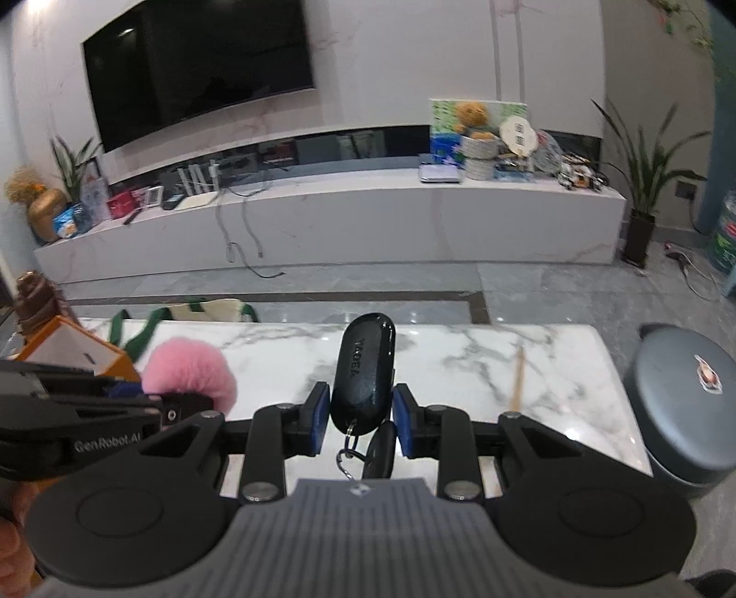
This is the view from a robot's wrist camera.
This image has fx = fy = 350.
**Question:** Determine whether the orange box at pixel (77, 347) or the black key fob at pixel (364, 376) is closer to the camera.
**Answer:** The black key fob

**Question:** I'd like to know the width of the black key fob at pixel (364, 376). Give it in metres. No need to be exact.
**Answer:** Around 0.02 metres

